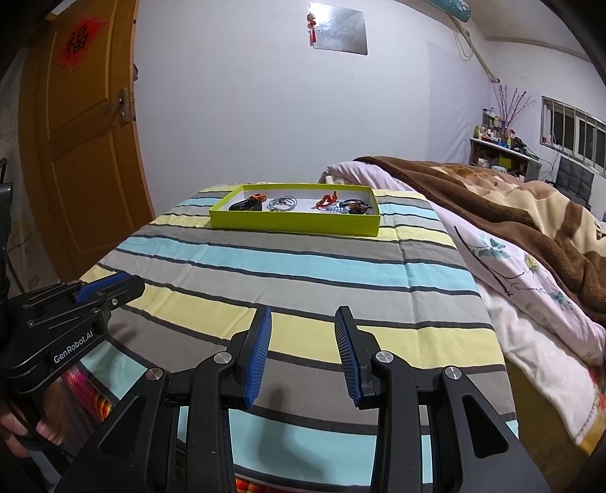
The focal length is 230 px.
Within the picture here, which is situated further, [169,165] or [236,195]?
[169,165]

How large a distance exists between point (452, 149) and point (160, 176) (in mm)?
2380

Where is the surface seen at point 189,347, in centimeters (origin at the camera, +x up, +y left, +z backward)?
(-8.4, 10.1, -18.2)

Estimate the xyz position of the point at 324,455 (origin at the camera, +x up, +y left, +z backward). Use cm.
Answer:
(-12.7, -1.5, -10.6)

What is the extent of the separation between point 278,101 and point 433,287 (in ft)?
4.456

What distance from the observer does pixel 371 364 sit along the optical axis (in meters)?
0.075

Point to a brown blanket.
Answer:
(511, 205)

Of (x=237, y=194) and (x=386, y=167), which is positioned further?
(x=386, y=167)

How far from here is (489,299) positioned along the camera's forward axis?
34.6 cm

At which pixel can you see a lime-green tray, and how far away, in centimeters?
[295, 225], 35.0 centimeters

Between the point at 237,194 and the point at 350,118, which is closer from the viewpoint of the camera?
the point at 237,194

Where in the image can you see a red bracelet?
(327,200)

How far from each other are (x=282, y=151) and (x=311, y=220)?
1169mm

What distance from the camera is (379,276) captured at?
0.854ft

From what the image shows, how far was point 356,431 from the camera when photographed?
0.392 ft

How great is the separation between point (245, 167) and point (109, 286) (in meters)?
1.341

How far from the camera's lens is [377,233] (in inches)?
13.30

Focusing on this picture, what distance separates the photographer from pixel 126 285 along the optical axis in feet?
0.471

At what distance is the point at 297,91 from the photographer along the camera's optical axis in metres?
1.160

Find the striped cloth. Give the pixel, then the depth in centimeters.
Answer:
(303, 273), 27.2 centimeters

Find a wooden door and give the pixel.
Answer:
[76,152]

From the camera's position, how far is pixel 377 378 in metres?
0.071
